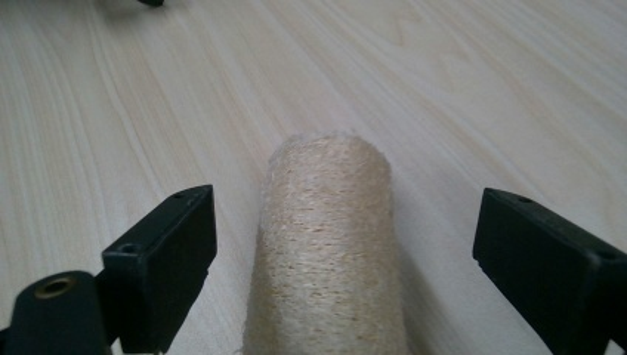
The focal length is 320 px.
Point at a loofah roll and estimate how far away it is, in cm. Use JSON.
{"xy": [326, 309], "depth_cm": 8.2}
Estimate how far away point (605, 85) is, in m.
0.16
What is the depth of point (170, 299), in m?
0.07
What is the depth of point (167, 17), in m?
0.21
